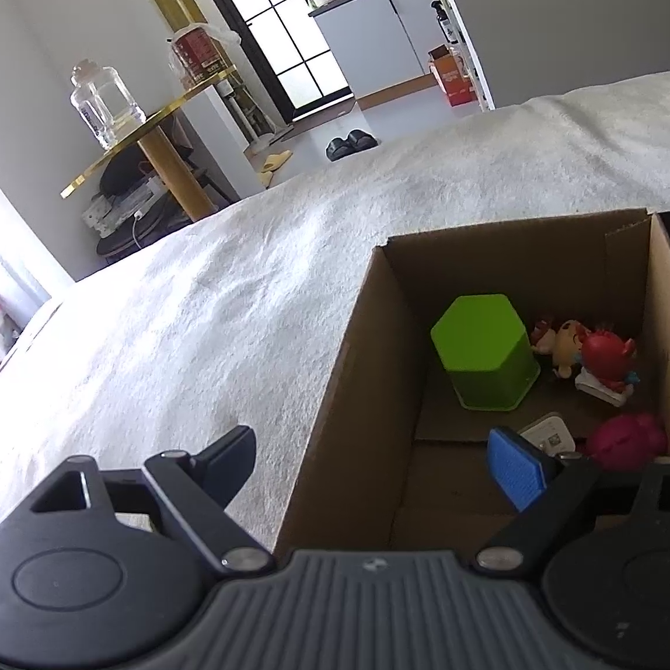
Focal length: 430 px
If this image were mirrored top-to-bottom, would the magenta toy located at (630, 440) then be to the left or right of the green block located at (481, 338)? Right.
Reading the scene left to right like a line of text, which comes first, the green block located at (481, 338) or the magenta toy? The green block.
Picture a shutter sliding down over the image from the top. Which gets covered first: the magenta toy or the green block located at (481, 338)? The green block.
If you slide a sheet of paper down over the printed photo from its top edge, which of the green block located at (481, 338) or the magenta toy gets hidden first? The green block.
